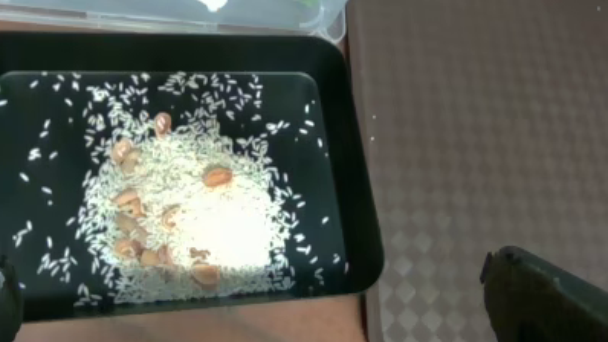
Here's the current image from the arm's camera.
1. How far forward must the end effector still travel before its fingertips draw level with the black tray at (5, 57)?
26.2 centimeters
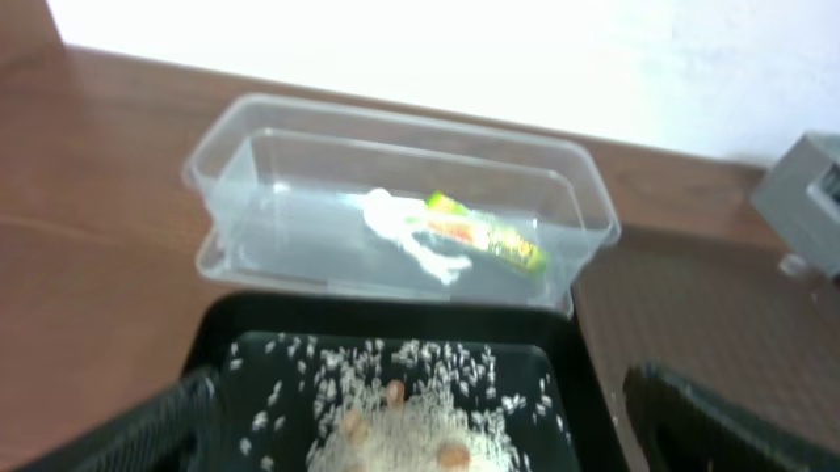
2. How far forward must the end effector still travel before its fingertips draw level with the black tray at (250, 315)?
18.6 centimeters
